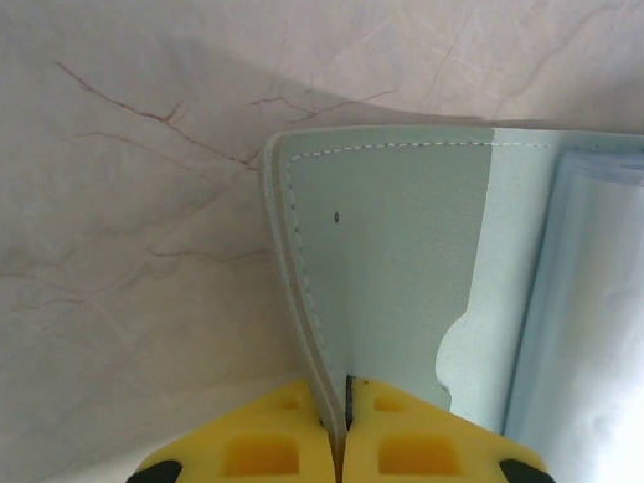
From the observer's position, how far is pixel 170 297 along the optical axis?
0.282ft

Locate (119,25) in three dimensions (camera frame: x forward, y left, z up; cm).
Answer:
(6.9, 2.9, 3.1)

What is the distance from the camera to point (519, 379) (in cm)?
12.1

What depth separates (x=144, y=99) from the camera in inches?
2.90

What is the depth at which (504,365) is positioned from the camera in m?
0.12

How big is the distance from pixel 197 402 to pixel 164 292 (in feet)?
0.08

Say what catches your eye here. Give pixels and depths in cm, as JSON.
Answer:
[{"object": "tabletop", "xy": [96, 171], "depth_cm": 7.5}]

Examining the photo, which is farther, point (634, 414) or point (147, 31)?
point (634, 414)

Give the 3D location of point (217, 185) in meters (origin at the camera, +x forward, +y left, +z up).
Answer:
(0.082, 0.018, 0.009)

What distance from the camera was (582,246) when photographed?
0.10 metres

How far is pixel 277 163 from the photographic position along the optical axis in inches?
3.01

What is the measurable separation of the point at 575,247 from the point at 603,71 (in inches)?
1.61

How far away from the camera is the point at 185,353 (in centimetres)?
9.1

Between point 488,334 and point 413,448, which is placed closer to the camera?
point 413,448

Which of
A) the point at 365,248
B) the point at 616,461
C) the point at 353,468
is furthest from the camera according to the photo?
the point at 616,461

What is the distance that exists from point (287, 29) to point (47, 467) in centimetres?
8.6

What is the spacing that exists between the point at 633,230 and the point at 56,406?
11.2 centimetres

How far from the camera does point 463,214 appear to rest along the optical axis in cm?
9.8
